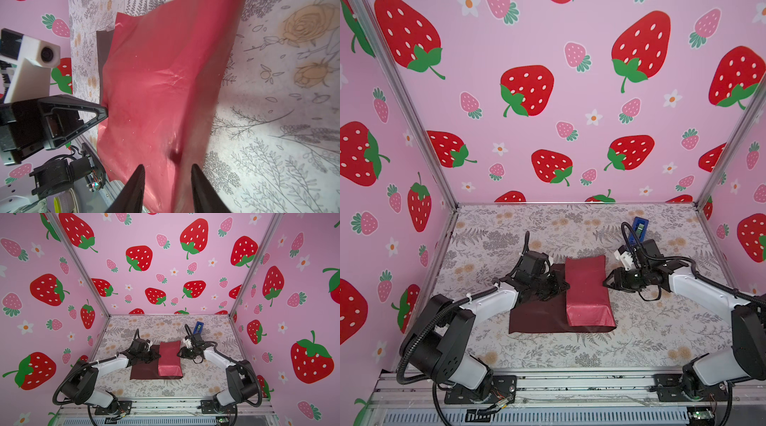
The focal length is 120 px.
Q1. What's the camera's distance to the red paper @ column 156, row 92?
A) 20 cm
B) 11 cm
C) 34 cm
A1. B

Q2. Is the red paper @ column 156, row 92 on the gripper's line, within 2 cm?
A) Yes
B) No
A2. B

